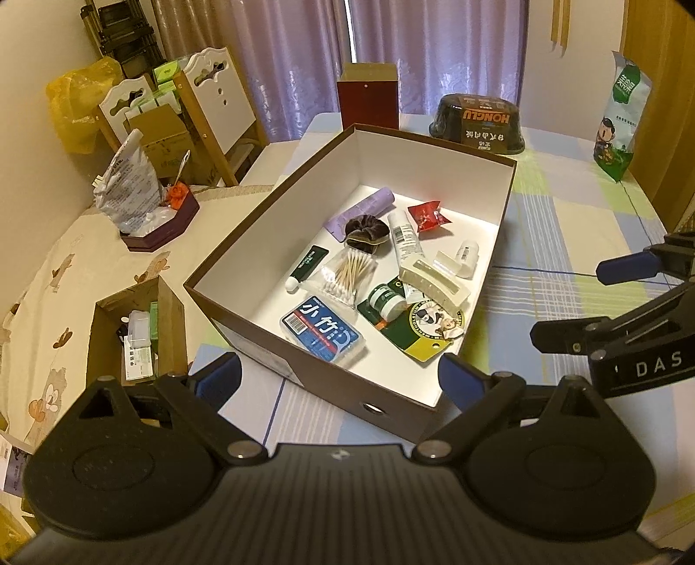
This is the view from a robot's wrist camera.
> What's the z-distance of the red sachet at (428, 215) from the camera? Report lengths in centimetres.
~43.8 cm.
> I want the one farther from the camera, the black lidded bowl at (477, 124) or the lilac tube at (359, 207).
The black lidded bowl.
> Quick check: how far is the dark red carton at (368, 101) from the white hair clip at (435, 281)? Report lengths in centimetres.
~37.0 cm.
> For this image, determine the depth of the small cardboard box at (134, 330). Report lengths in centimetres.
~65.6 cm.
